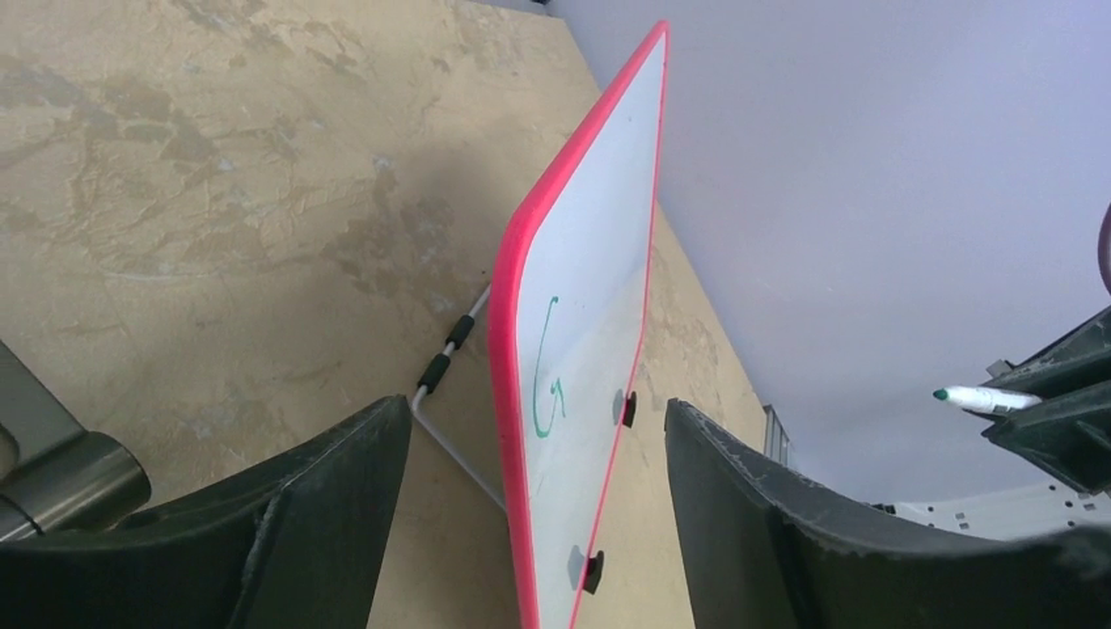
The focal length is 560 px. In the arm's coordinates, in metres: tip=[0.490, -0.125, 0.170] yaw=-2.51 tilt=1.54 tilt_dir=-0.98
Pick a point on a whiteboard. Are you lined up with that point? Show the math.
Whiteboard: pixel (541, 379)
Where the gripper would land if it went straight down: (517, 418)
Gap right in the picture ≈ 0.012 m
Gap up in the picture ≈ 0.020 m
Picture right, in the arm's axes = (cos(yaw), sin(yaw)) = (cos(-2.51), sin(-2.51)) = (-0.807, -0.590)
Picture up, in the arm's axes = (-sin(yaw), cos(yaw)) = (0.590, -0.807)
Move = gap right · picture right + gap up · picture up = 0.012 · (-0.807, -0.590) + 0.020 · (0.590, -0.807) = (0.002, -0.023) m
New position = tip + move = (0.490, -0.125) + (0.002, -0.023) = (0.492, -0.148) m
Length of the move = √(0.002² + (-0.023)²) = 0.023 m
Lined up (within 0.02 m)? 0.023 ≥ 0.02, so no
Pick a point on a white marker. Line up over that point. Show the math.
White marker: pixel (978, 399)
Where the gripper would land if it went straight down: (517, 418)
Gap right in the picture ≈ 0.169 m
Gap up in the picture ≈ 0.045 m
Picture right, in the arm's axes = (cos(yaw), sin(yaw)) = (cos(-2.51), sin(-2.51)) = (-0.807, -0.590)
Picture up, in the arm's axes = (-sin(yaw), cos(yaw)) = (0.590, -0.807)
Move = gap right · picture right + gap up · picture up = 0.169 · (-0.807, -0.590) + 0.045 · (0.590, -0.807) = (-0.110, -0.136) m
New position = tip + move = (0.490, -0.125) + (-0.110, -0.136) = (0.380, -0.261) m
Length of the move = √((-0.110)² + (-0.136)²) = 0.175 m
Lined up before moving (within 0.02 m)? 0.175 ≥ 0.02, so no
